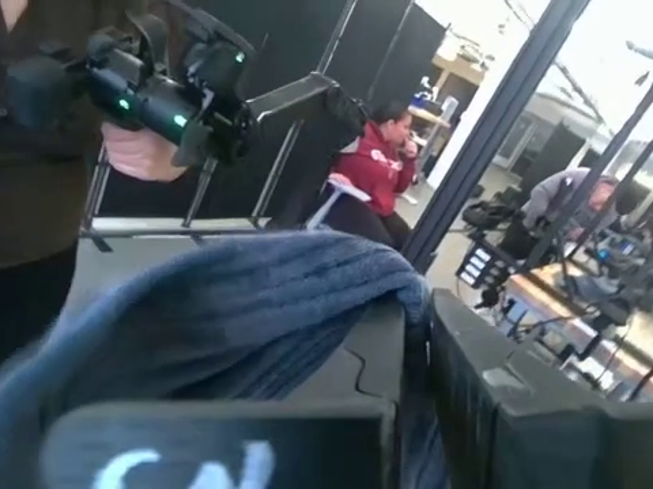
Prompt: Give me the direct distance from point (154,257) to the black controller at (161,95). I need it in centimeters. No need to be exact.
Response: About 224 cm, straight-line.

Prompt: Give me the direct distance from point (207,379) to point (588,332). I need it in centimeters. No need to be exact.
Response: About 183 cm, straight-line.

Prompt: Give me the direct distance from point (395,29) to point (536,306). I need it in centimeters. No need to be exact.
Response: About 205 cm, straight-line.

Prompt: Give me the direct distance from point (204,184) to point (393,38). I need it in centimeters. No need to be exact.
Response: About 156 cm, straight-line.

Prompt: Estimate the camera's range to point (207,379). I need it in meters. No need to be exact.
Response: I'd estimate 0.11 m.

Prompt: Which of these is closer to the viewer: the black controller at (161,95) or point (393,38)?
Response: The black controller at (161,95) is the nearer one.

